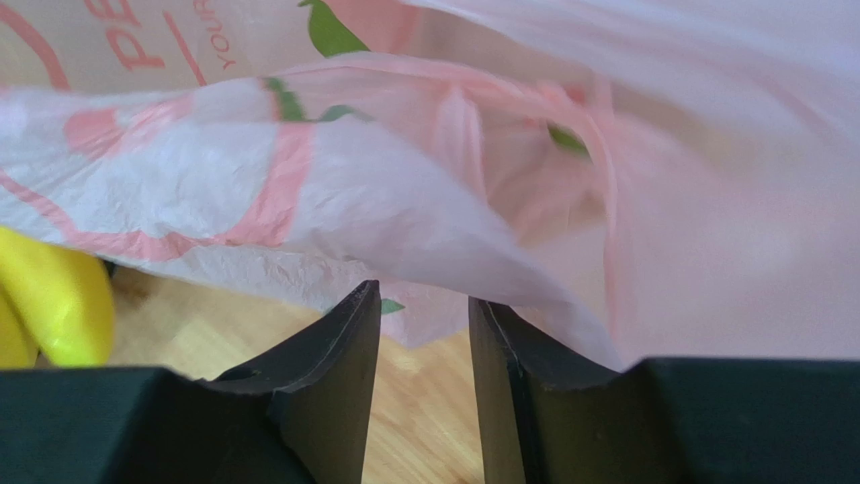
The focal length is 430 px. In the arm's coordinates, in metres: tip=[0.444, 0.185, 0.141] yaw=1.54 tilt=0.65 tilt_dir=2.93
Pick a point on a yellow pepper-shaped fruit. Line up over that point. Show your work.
Yellow pepper-shaped fruit: at (55, 283)
Going straight down, the gripper lands at: (398, 222)
Offset right in the picture: about -0.155 m
Offset up in the picture: about -0.009 m
Picture right, in the arm's axes = (cos(yaw), sin(yaw)) = (cos(1.54), sin(1.54)) = (0.031, 1.000)
Picture up, in the arm's axes = (-sin(yaw), cos(yaw)) = (-1.000, 0.031)
Move = offset right * picture right + offset up * picture up = -0.155 * (0.031, 1.000) + (-0.009) * (-1.000, 0.031) = (0.004, -0.155) m
Goal = tip + move = (0.444, 0.185) + (0.004, -0.155) = (0.448, 0.030) m
Distance to move = sqrt(0.004^2 + (-0.155)^2) = 0.155 m
Lined up before the move (within 0.02 m)? 0.155 >= 0.02, so no
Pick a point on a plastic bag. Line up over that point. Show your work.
Plastic bag: at (332, 173)
Going straight down, the gripper lands at: (398, 222)
Offset right in the picture: about -0.025 m
Offset up in the picture: about 0.043 m
Picture right, in the arm's axes = (cos(yaw), sin(yaw)) = (cos(1.54), sin(1.54)) = (0.031, 1.000)
Picture up, in the arm's axes = (-sin(yaw), cos(yaw)) = (-1.000, 0.031)
Move = offset right * picture right + offset up * picture up = -0.025 * (0.031, 1.000) + 0.043 * (-1.000, 0.031) = (-0.044, -0.024) m
Goal = tip + move = (0.444, 0.185) + (-0.044, -0.024) = (0.400, 0.161) m
Distance to move = sqrt((-0.044)^2 + (-0.024)^2) = 0.050 m
Lined up before the move (within 0.02 m)? 0.050 >= 0.02, so no
